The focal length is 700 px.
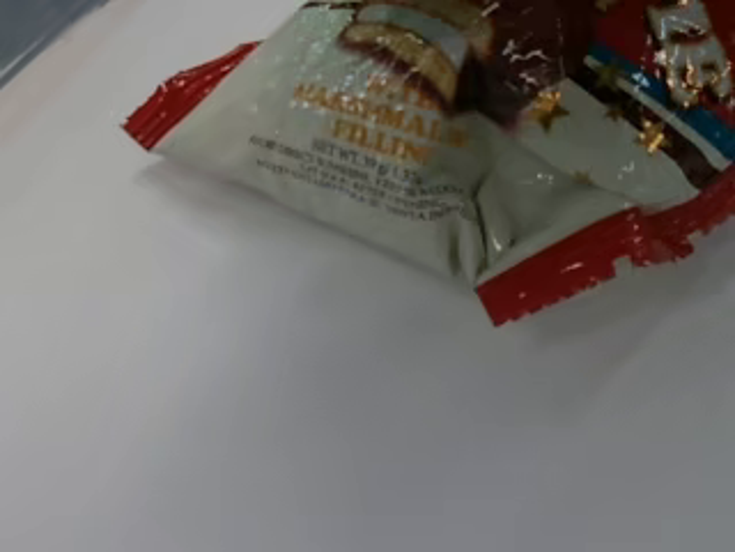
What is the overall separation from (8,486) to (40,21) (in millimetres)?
284

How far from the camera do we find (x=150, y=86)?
0.385 meters

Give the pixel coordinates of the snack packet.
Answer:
(460, 148)

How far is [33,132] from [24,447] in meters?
0.178

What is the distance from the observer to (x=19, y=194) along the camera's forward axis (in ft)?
1.154

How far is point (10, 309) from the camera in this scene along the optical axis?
316 mm

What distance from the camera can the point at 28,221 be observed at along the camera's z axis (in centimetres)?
34.2

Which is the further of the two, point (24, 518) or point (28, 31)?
point (28, 31)

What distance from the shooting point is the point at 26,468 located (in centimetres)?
27.7

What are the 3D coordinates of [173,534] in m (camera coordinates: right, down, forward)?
(-0.073, 0.095, 0.259)

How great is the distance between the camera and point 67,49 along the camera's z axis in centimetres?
40.8

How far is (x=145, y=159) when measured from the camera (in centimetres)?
35.7

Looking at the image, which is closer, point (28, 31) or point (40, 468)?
point (40, 468)

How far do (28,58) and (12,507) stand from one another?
263 mm

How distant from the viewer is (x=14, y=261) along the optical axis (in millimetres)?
330

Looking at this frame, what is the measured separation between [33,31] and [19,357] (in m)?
0.221

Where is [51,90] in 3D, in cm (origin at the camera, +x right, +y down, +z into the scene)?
(-17.7, -10.3, 39.1)
